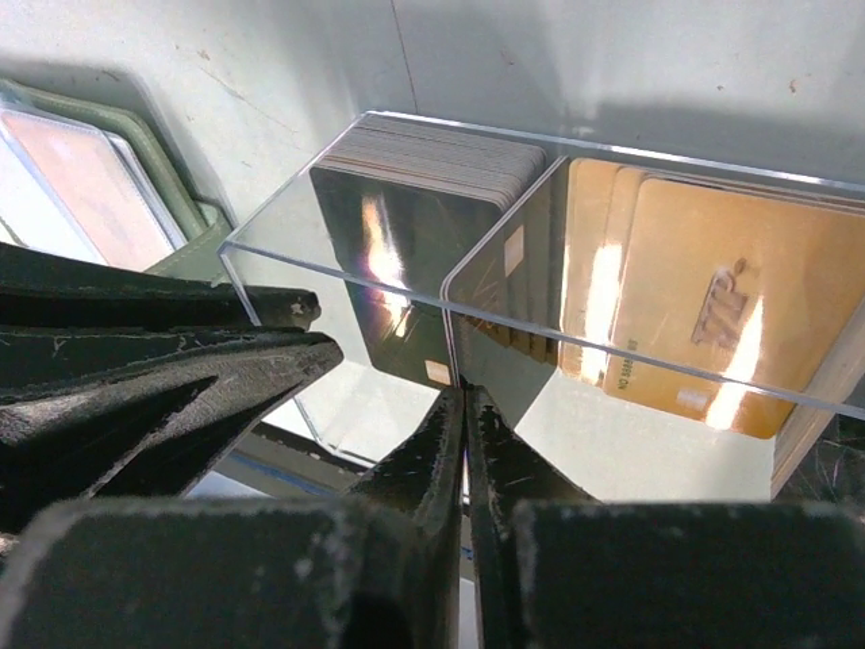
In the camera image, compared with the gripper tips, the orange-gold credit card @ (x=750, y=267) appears higher.
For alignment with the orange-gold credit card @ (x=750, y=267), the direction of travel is right.
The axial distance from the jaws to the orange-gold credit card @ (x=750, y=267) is 0.6 in.
